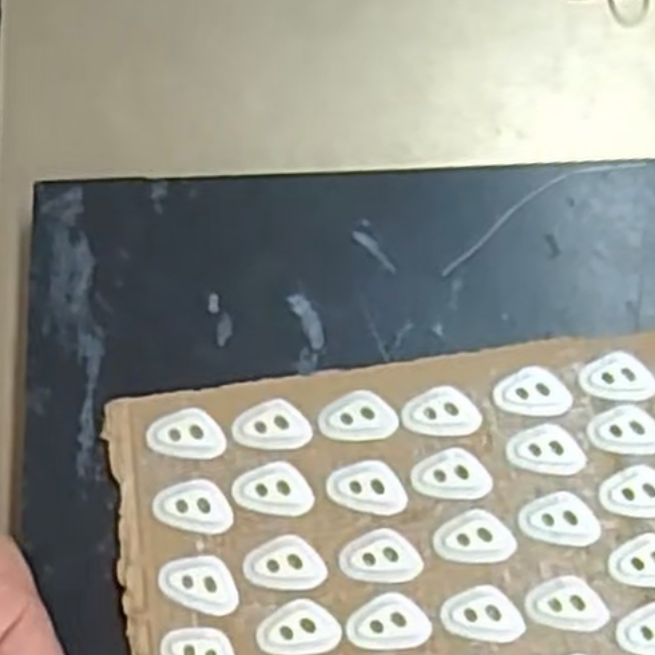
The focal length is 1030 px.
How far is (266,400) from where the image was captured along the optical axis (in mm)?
348

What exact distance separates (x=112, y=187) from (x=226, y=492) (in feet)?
0.387

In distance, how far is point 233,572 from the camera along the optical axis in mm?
332

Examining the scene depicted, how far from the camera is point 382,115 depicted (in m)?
0.402

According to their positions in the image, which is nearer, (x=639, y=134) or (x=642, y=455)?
(x=642, y=455)

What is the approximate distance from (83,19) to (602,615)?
0.303m

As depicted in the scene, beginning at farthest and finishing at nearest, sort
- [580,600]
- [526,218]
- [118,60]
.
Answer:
[118,60], [526,218], [580,600]

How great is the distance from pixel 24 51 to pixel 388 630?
0.268 meters

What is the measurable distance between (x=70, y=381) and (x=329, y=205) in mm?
110

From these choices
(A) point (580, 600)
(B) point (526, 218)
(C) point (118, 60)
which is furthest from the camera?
(C) point (118, 60)

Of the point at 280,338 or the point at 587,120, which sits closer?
the point at 280,338

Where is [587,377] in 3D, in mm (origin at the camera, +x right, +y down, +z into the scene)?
(89, 17, 350)

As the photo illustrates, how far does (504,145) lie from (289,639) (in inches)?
7.89

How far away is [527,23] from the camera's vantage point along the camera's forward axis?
416 millimetres

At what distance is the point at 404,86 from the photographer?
407mm

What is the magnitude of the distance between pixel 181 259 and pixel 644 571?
7.41 inches

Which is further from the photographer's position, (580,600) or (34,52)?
(34,52)

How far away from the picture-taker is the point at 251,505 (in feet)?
1.106

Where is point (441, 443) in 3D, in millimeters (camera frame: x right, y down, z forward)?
(38, 38, 343)

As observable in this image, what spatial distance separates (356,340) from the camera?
0.357m

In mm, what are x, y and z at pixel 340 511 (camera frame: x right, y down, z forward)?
(4, 60, 337)

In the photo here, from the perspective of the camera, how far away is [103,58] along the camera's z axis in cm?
41.5

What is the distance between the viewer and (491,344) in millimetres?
356
